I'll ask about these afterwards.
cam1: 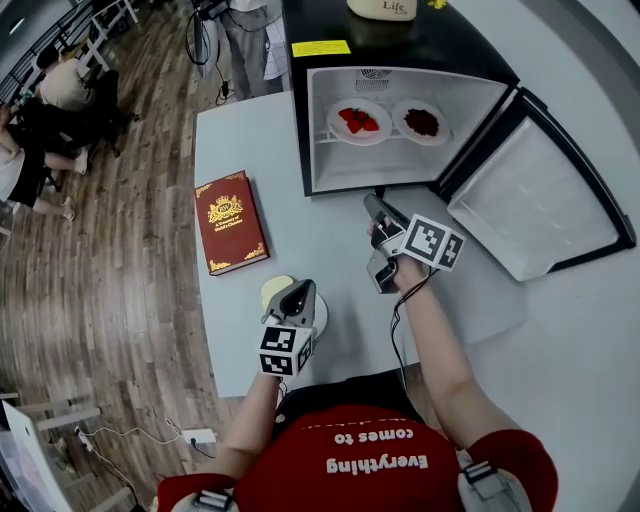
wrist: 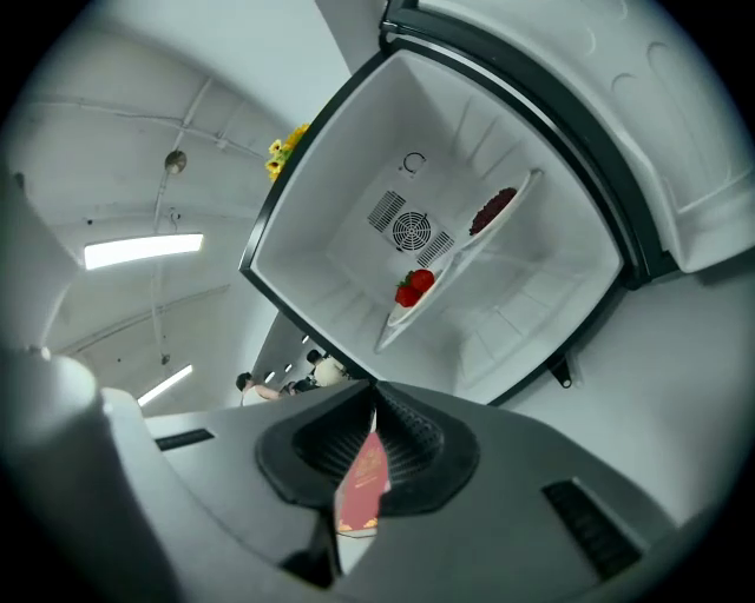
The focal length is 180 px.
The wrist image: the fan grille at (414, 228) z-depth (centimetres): 36.4
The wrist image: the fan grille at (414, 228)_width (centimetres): 8.2
